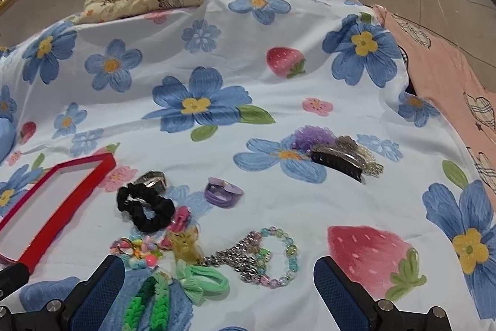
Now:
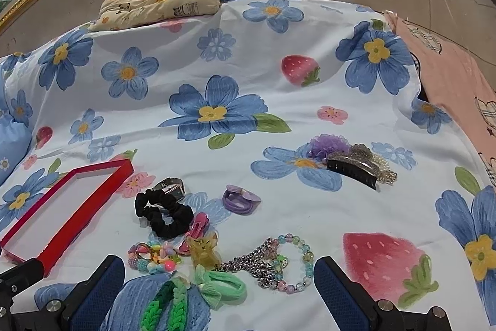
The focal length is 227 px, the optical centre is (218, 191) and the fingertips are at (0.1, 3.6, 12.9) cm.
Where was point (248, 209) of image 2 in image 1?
[230, 202]
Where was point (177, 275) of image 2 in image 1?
[159, 270]
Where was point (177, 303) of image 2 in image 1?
[158, 299]
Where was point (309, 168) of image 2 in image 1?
[293, 160]
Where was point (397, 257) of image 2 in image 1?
[384, 250]
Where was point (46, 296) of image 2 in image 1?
[31, 295]
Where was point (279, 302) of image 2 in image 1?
[262, 297]
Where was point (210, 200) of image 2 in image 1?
[192, 193]
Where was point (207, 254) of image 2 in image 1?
[188, 248]
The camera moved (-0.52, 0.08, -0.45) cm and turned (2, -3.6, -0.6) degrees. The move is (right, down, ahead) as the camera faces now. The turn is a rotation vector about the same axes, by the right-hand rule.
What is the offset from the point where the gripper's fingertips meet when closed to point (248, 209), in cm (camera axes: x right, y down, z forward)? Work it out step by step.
In image 1: (230, 202)
Lens distortion: small
With the camera's turn undone = (230, 202) rotated by (-2, 3.6, 0.6) degrees = (244, 210)
Disparity in x = 244 - 248 = -4 px, too small to triangulate
Depth by eye ~ 28.5 cm
Right of the camera = (x - centre x) * depth / focal length = (248 - 218) * 28.5 / 227 = 3.8 cm
Down from the camera = (y - centre y) * depth / focal length = (209 - 191) * 28.5 / 227 = 2.3 cm
From the fingertips = (right, down, depth) - fingertips = (3.8, 2.3, 28.5) - (0.1, 3.6, 12.9) = (3.7, -1.3, 15.6) cm
Would closing now pinch that exact spot? no
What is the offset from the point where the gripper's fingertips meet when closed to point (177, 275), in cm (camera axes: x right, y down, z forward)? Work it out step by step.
In image 1: (159, 270)
Lens distortion: small
With the camera's turn undone = (159, 270) rotated by (-2, 3.6, 0.6) degrees = (172, 277)
Disparity in x = 172 - 177 = -5 px, too small to triangulate
Depth by eye ~ 21.4 cm
Right of the camera ~ -4.0 cm
Down from the camera ~ 8.4 cm
From the fingertips = (right, down, depth) - fingertips = (-4.0, 8.4, 21.4) - (0.1, 3.6, 12.9) = (-4.1, 4.8, 8.5) cm
Would closing now pinch that exact spot? no
